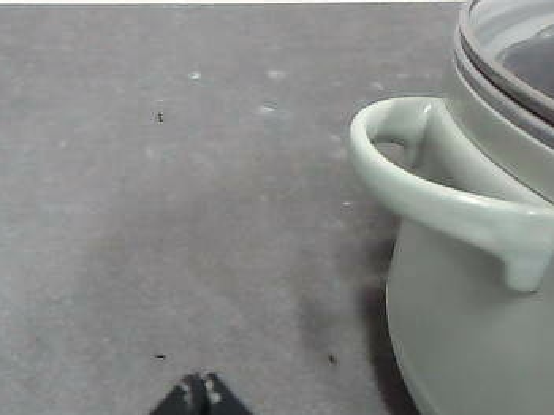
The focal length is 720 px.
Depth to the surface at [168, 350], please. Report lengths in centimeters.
~30.7 centimeters
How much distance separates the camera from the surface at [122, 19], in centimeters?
~70.5 centimeters
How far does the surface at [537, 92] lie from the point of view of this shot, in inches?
~8.0 inches
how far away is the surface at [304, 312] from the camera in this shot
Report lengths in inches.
~13.3 inches
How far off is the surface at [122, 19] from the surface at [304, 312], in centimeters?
~46.5 centimeters
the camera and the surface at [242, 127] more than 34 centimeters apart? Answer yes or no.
yes
